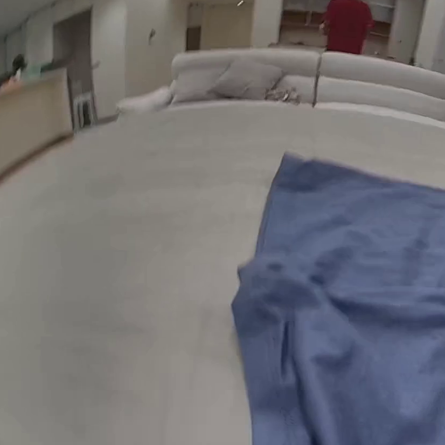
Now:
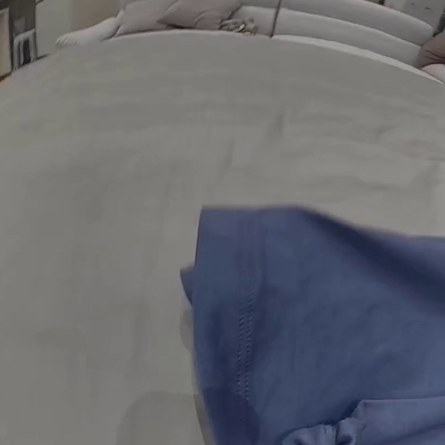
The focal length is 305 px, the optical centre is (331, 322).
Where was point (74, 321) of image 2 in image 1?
[157, 323]
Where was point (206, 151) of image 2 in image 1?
[253, 217]
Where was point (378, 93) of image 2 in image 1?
[399, 157]
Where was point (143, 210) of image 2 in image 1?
[207, 258]
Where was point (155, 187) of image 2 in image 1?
[216, 243]
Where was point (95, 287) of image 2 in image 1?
[173, 304]
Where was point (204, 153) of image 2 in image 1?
[252, 219]
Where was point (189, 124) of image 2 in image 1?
[240, 196]
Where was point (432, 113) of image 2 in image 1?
out of view
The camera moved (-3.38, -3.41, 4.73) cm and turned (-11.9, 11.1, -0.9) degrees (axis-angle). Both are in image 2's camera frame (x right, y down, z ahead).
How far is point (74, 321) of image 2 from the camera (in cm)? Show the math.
Match in image 1: (157, 323)
Lens distortion: too large to triangulate
Estimated depth ~ 9.8 cm
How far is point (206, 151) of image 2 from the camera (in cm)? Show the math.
Match in image 1: (253, 217)
Lens distortion: too large to triangulate
Estimated depth ~ 17.6 cm
